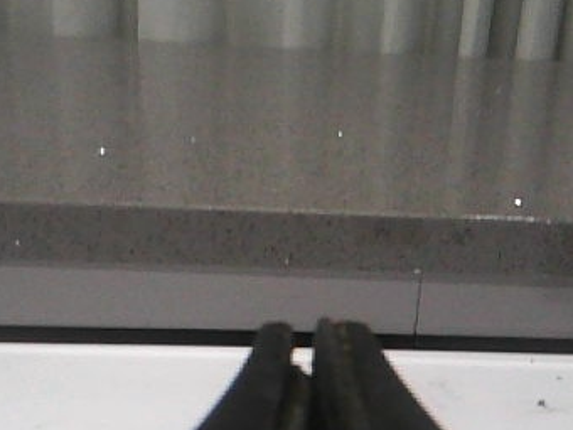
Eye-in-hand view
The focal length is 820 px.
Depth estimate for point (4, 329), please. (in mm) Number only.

547

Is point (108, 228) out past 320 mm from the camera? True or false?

True

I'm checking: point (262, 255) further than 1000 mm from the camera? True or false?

False

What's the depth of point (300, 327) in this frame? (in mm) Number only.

549

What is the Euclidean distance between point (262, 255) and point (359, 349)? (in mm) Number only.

410

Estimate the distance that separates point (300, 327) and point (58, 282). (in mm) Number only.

158

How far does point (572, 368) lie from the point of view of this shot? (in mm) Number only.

530

